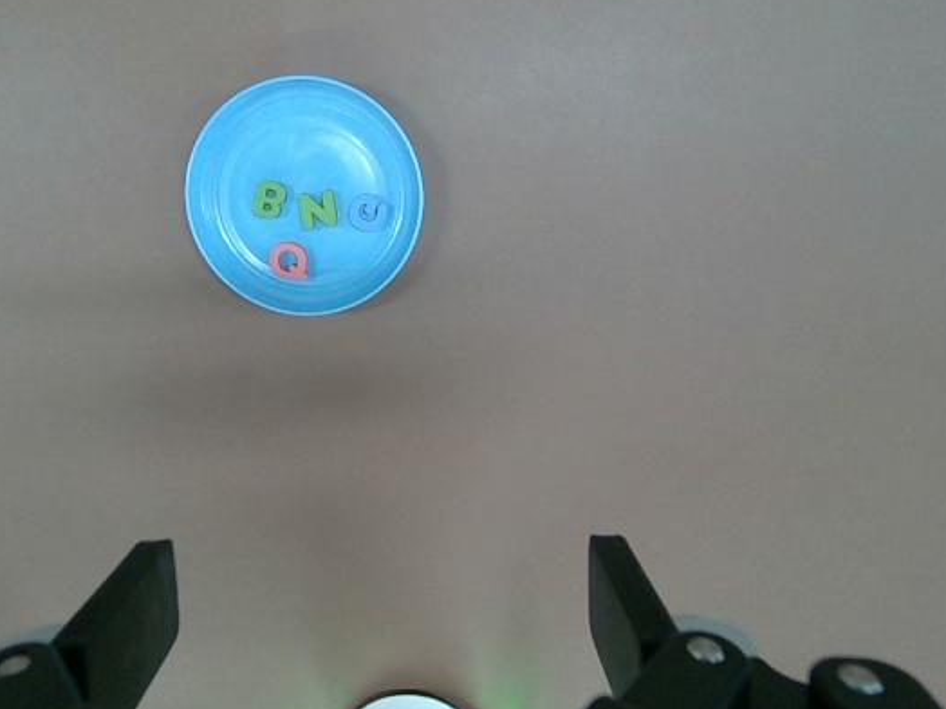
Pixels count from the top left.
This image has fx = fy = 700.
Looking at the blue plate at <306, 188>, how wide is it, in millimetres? 197 millimetres, roughly.
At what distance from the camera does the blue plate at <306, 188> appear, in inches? It's about 23.6 inches away.
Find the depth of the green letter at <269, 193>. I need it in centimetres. Around 59.7 centimetres.
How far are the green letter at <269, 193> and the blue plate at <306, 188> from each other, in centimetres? About 3.1 centimetres apart.
